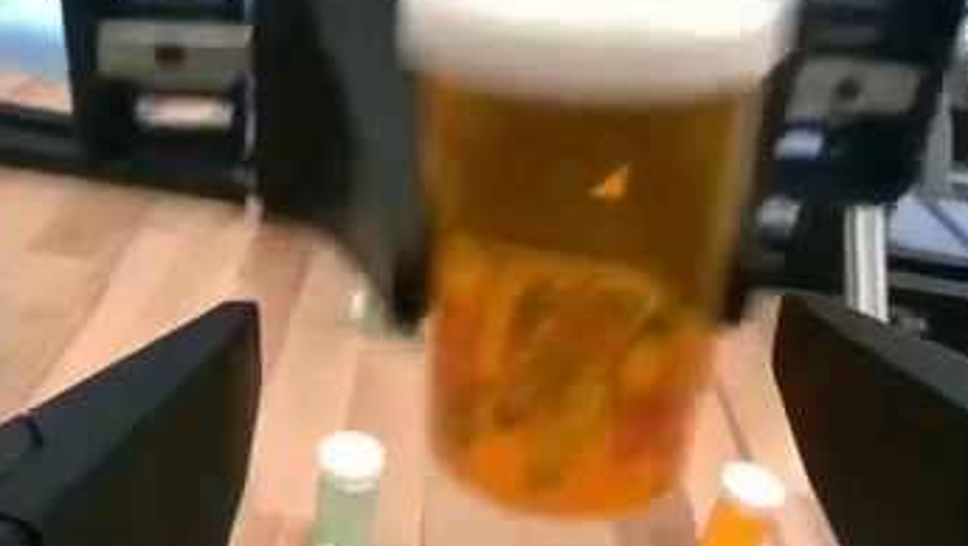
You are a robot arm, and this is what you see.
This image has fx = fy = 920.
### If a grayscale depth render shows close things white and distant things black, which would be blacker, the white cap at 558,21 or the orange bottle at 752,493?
the orange bottle

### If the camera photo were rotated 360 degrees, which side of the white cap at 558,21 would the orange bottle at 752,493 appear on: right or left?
right

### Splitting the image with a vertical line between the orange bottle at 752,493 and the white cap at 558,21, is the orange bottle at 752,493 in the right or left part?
right

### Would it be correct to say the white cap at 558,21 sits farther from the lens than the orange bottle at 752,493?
no

